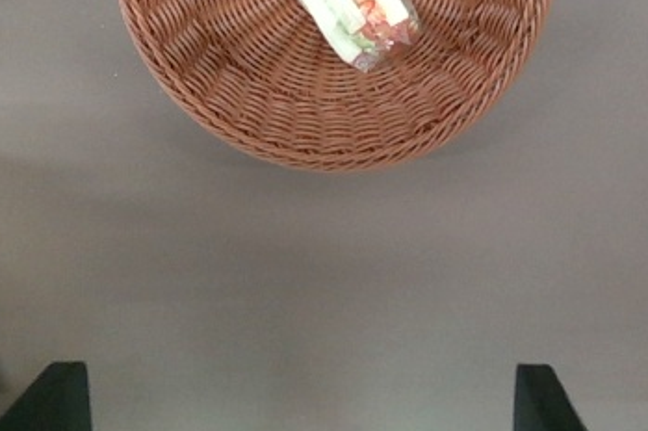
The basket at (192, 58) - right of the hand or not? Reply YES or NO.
NO
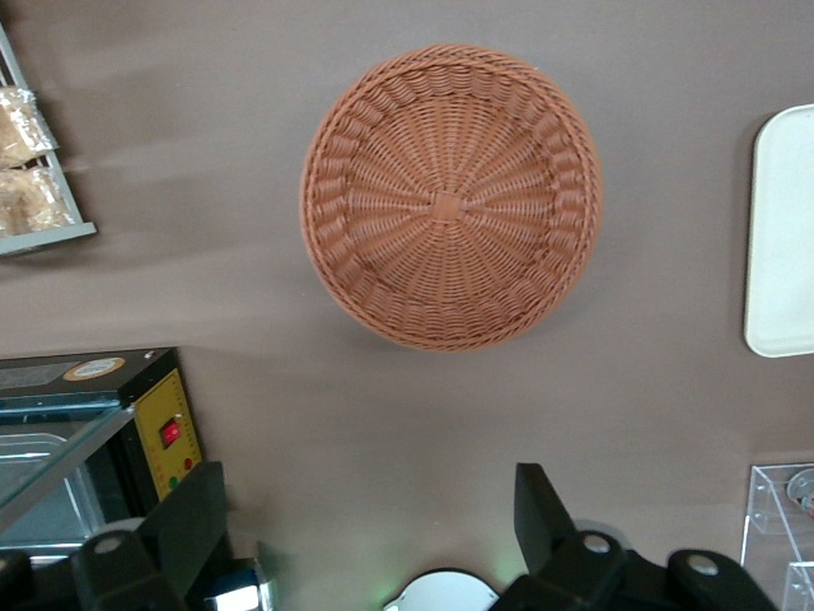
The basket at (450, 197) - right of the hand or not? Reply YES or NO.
YES
